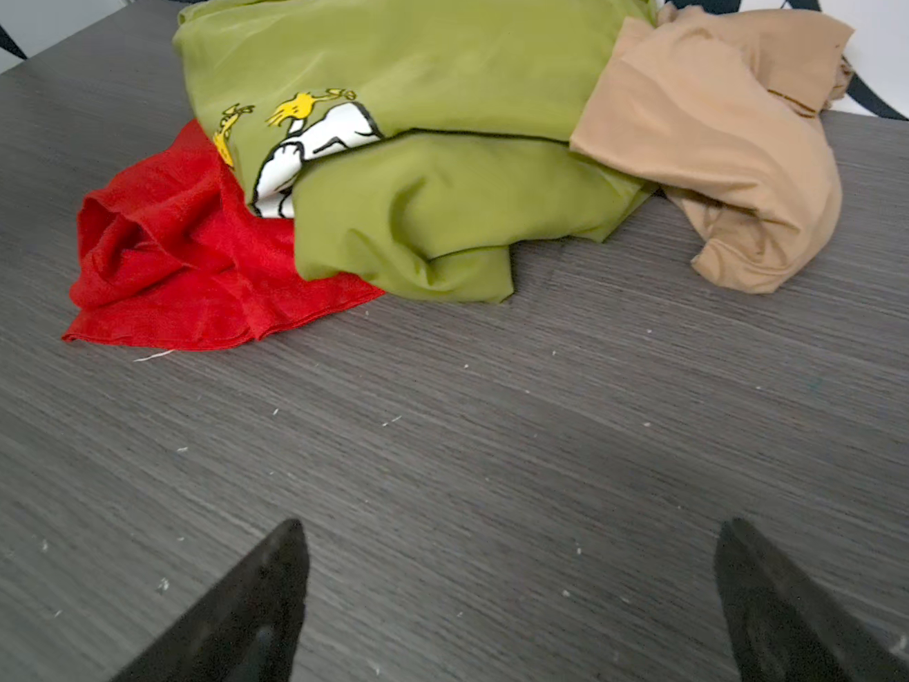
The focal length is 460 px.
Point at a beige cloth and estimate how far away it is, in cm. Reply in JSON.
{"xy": [713, 91], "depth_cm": 24.7}
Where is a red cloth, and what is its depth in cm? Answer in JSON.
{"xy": [188, 273], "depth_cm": 27.7}
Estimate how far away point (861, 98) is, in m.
0.36
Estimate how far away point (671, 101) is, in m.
0.24
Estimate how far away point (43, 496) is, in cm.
20.9
